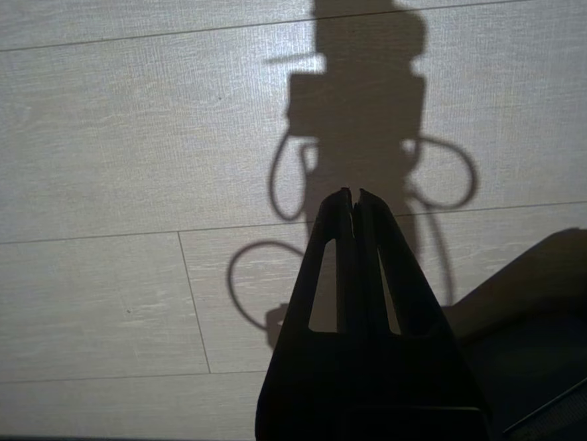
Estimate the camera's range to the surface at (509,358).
425 mm.
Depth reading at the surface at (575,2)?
363 mm.
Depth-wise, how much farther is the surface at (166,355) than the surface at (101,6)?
141 mm.
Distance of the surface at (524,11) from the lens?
370 mm.
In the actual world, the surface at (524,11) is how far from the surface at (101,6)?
377 mm.
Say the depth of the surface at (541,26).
373 mm.
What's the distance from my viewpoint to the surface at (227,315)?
507 mm.
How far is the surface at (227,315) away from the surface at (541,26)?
431 mm.
